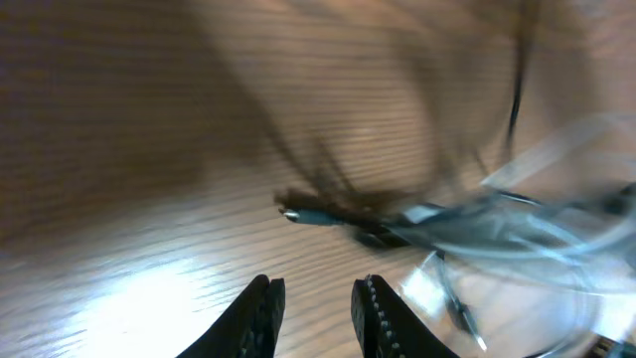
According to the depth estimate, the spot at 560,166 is 323 mm from the camera.
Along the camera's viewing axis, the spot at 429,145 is 200 mm out.
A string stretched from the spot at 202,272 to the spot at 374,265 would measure 96 mm.
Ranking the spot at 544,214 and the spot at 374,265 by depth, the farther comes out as the spot at 544,214.
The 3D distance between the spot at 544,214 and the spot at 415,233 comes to 184 mm.
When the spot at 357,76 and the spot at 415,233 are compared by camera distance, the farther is the spot at 415,233.
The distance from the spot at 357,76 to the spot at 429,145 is 70 mm.
